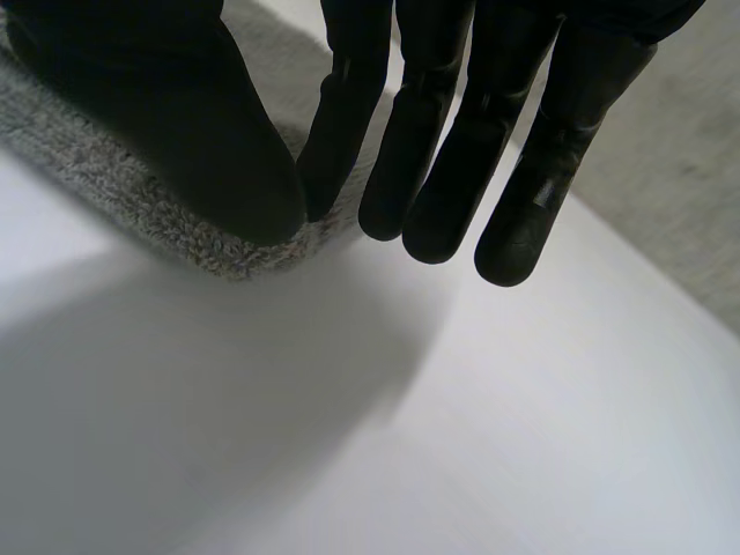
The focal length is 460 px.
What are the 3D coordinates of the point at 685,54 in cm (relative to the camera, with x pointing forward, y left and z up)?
(50.6, -35.8, 24.6)

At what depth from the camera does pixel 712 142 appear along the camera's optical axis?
522 mm

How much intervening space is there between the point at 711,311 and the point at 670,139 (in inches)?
8.98

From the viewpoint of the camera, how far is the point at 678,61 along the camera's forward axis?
1.680 feet

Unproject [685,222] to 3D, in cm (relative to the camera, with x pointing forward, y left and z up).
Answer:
(56.1, -39.6, 6.4)

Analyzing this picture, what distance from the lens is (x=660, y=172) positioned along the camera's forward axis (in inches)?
21.85

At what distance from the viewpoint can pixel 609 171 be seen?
1.899 feet

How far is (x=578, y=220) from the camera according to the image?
0.543 m

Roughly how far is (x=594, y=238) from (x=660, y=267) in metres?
0.132

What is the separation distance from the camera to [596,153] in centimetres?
57.7

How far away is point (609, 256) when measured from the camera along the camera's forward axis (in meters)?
0.521

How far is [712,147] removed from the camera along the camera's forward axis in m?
0.524

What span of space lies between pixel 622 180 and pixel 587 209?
2.09 inches

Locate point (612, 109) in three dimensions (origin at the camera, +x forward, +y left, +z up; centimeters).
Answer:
(55.4, -30.2, 20.2)

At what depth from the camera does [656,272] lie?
0.586 meters

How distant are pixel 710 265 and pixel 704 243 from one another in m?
0.029

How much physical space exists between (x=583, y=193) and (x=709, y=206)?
0.462ft
